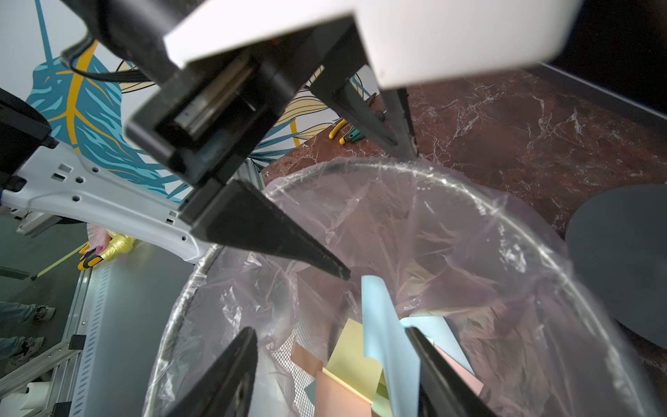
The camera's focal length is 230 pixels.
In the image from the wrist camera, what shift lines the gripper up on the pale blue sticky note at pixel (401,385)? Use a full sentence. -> Aiming the tool tip at the pale blue sticky note at pixel (401,385) without moving forward requires 1.1 inches right and 0.3 inches down.
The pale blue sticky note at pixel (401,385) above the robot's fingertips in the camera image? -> No.
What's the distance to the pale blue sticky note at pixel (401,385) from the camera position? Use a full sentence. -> The camera sees the pale blue sticky note at pixel (401,385) at a depth of 3.4 inches.
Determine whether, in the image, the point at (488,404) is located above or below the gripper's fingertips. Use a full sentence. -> In the image, the point at (488,404) is below the gripper's fingertips.
